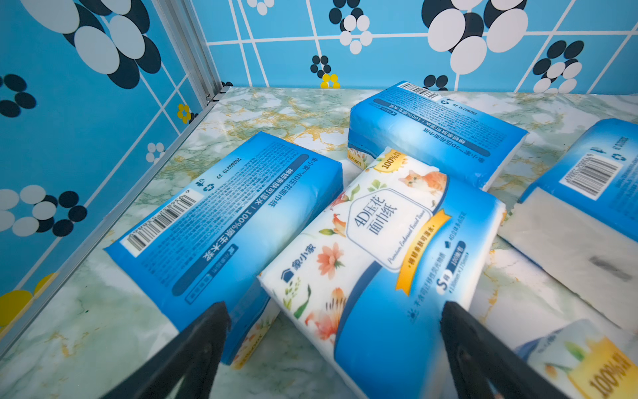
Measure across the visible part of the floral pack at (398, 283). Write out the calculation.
True size ≈ 13.0 cm
Endpoints: (325, 357), (488, 194)
Size in pixels = √((488 - 325)² + (357 - 194)²) = 231 px
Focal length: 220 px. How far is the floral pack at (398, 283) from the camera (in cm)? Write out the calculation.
Depth = focal length × true size / size in pixels = 220 × 13.0 / 231 = 12.4 cm
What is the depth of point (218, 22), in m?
0.383
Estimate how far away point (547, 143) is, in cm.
28.2
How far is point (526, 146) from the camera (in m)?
0.278
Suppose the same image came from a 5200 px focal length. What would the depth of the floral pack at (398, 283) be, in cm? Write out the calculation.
Depth = focal length × true size / size in pixels = 5200 × 13.0 / 231 = 292.6 cm
